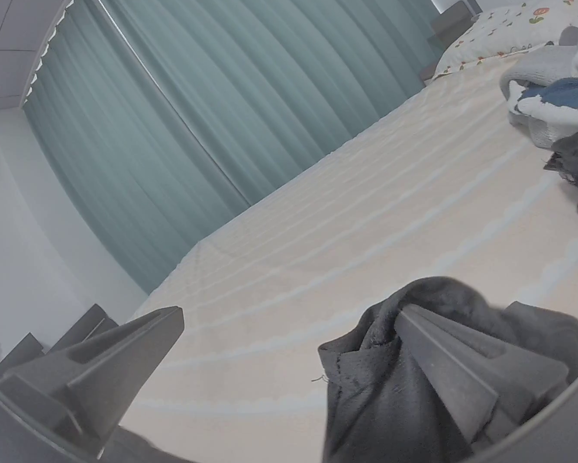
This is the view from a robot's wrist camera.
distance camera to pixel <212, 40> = 39.7 inches.
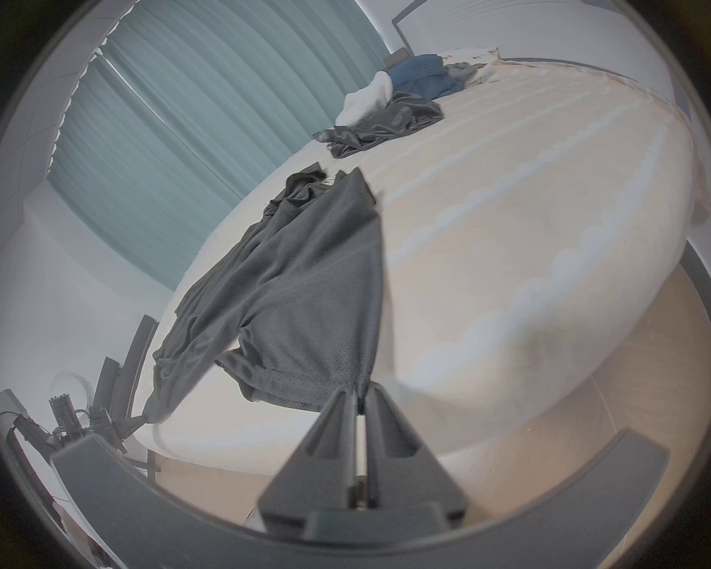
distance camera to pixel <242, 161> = 49.9 inches.
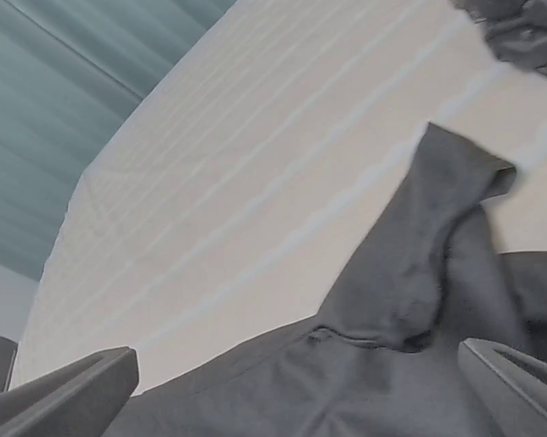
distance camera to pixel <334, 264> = 10.2 inches.
